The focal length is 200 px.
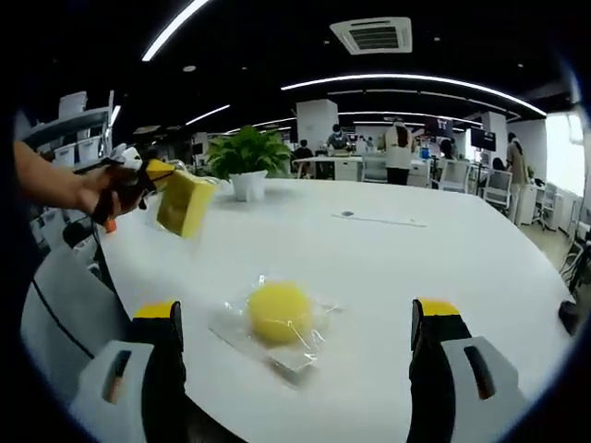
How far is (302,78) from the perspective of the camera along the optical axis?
3.555m

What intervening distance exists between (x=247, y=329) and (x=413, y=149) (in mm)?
2890

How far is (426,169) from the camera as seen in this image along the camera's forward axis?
2.576 m

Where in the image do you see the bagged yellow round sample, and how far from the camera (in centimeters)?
(280, 312), 20.3 centimeters

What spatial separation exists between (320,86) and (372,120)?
84.58 inches

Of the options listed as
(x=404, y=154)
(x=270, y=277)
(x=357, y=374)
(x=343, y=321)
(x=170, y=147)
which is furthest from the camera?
(x=170, y=147)

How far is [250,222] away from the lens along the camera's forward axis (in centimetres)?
59.1

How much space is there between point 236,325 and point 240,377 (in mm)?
82

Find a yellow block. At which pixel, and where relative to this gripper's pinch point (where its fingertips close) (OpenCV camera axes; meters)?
(185, 204), offset (-0.160, -0.074, 0.100)

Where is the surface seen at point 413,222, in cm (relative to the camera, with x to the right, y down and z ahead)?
(33.9, 1.4, 49.9)

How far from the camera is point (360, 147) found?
188.14 inches

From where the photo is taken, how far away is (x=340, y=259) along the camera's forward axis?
0.369 metres

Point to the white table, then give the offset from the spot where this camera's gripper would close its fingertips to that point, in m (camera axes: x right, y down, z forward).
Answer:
[443,268], offset (0.272, 0.041, 0.162)

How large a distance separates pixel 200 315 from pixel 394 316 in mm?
279

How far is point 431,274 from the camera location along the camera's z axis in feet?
0.923

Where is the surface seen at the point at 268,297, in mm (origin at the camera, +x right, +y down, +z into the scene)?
(-36, 99, 227)

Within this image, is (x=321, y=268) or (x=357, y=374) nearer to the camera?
(x=357, y=374)

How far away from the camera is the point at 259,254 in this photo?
409 mm

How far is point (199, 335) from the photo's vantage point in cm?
20.4

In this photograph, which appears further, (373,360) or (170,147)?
(170,147)
